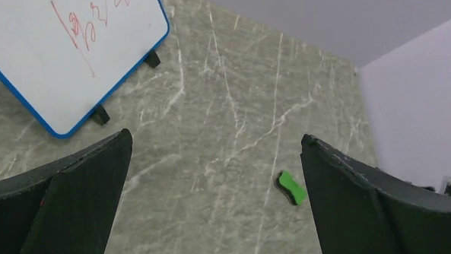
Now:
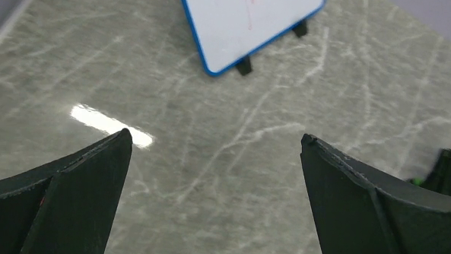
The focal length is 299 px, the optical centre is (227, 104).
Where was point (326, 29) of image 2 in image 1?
[179, 52]
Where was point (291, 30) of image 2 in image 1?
[143, 62]
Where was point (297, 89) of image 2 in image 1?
[164, 120]
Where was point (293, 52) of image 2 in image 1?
[151, 84]
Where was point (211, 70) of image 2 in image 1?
[58, 132]
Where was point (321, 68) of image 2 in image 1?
[183, 92]
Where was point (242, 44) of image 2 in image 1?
[89, 94]
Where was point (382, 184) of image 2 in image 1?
on the gripper
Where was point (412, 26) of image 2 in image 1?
[256, 29]
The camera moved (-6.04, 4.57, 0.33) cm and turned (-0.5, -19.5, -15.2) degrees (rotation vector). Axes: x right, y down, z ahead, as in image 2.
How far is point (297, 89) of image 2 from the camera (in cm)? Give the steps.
In image 1: (164, 120)
Lens distortion: small
With the camera's turn undone = (164, 120) rotated by (0.5, 19.5, 15.2) degrees = (264, 114)
Parallax in x = 264 - 297 = -33 px
Pixels from centre = 264 - 227 = 37 px
Depth = (focal length * move right - pixels from centre * move ahead) / parallax = (299 * (-6.04) - 37 * 0.33) / (-33) = (-1805.96 - 12.21) / (-33) = -1818.17 / (-33) = 55.1 cm
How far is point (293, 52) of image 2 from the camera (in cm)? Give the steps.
In image 1: (151, 84)
Lens distortion: small
With the camera's turn undone = (151, 84) rotated by (0.5, 19.5, 15.2) degrees = (261, 76)
Parallax in x = 261 - 293 = -32 px
Pixels from centre = 261 - 227 = 34 px
Depth = (focal length * move right - pixels from centre * move ahead) / parallax = (299 * (-6.04) - 34 * 0.33) / (-32) = (-1805.96 - 11.22) / (-32) = -1817.18 / (-32) = 56.8 cm
